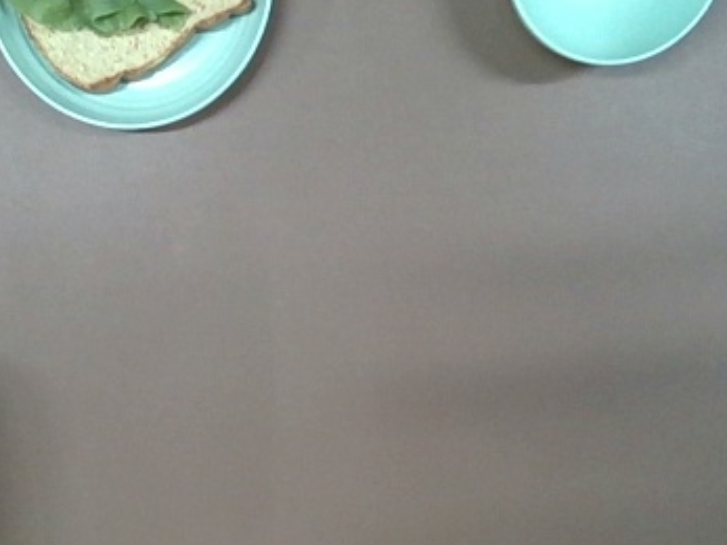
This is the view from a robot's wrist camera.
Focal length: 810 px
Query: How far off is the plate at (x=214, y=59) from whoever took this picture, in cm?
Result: 57.3 cm
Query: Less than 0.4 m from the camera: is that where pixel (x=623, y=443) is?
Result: no
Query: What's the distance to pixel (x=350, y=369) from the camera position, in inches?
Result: 24.1 in
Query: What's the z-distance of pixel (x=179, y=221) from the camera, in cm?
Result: 59.2 cm
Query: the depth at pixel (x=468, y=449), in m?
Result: 0.627 m
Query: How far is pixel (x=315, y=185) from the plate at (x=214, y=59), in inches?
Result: 4.4 in
